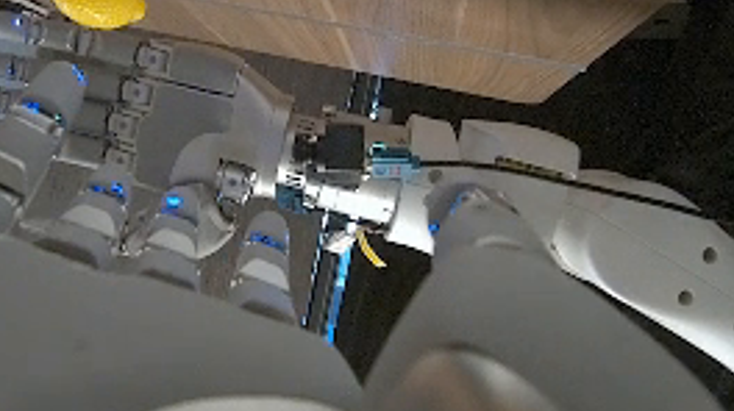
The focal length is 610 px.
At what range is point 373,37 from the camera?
564mm

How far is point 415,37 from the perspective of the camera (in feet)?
1.775

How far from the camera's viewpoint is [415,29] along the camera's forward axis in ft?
1.712

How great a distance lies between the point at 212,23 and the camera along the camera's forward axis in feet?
2.133

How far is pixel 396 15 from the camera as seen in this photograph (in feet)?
1.623

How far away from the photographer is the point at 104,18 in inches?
18.47
